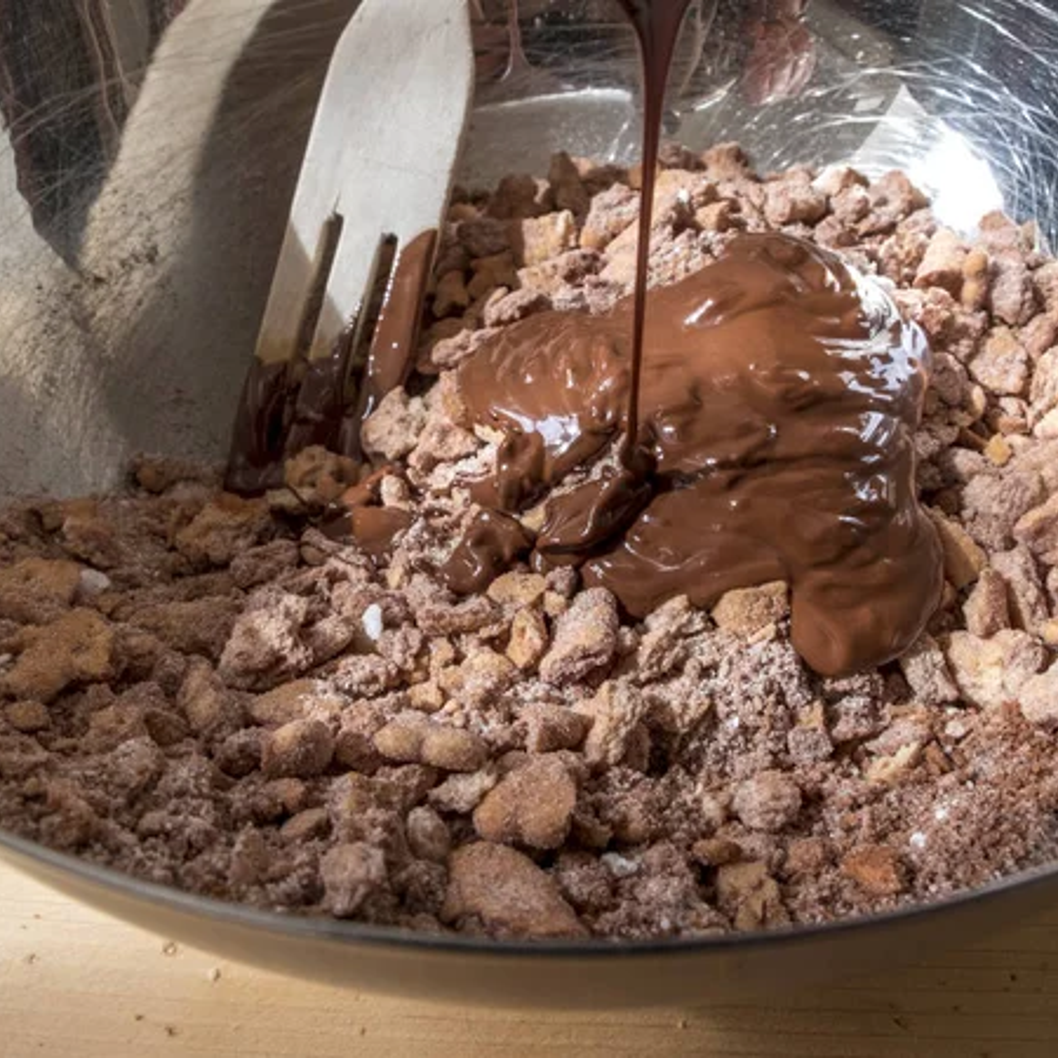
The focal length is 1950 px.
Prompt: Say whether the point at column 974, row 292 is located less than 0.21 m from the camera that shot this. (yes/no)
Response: no

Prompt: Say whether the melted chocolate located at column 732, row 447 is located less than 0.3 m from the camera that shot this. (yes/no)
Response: no

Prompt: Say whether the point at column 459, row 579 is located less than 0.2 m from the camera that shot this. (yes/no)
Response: no

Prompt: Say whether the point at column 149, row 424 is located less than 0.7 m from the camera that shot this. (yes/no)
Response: yes

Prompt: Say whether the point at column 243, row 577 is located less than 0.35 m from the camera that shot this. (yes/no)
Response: no

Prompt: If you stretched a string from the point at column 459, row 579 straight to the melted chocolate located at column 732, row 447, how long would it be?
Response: approx. 0.070 m

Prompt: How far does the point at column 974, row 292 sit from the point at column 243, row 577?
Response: approx. 0.202 m

